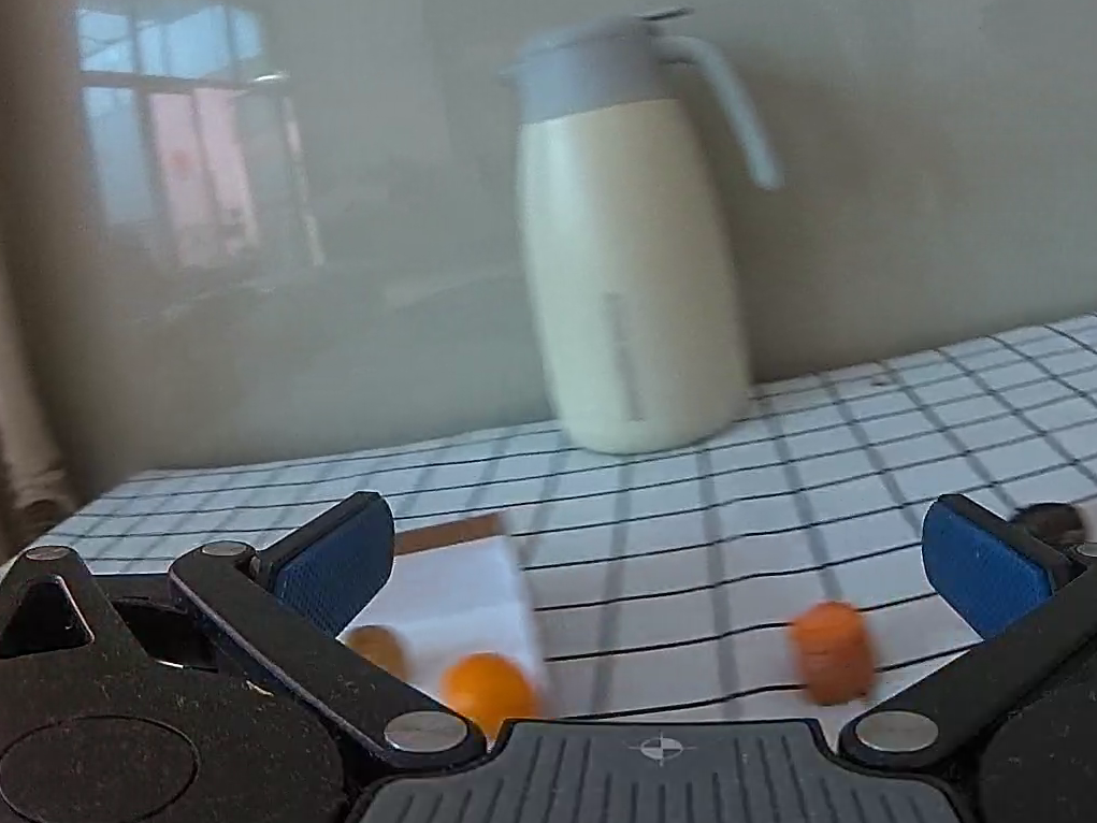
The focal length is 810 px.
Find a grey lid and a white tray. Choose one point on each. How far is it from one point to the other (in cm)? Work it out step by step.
Grey lid: pixel (592, 72), depth ~ 47.0 cm
White tray: pixel (475, 587), depth ~ 33.3 cm
Difference in the image plane ~ 26.8 cm
Depth difference = 47.0 - 33.3 = 13.7 cm
Distance = sqrt(difference in the image plane**2 + depth difference**2) = sqrt(26.8**2 + 13.7**2) = 30.1 cm
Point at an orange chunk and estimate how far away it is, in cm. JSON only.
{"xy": [832, 651], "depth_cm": 24.0}
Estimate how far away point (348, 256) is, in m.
0.603
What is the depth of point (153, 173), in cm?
59.2
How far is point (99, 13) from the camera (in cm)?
56.8
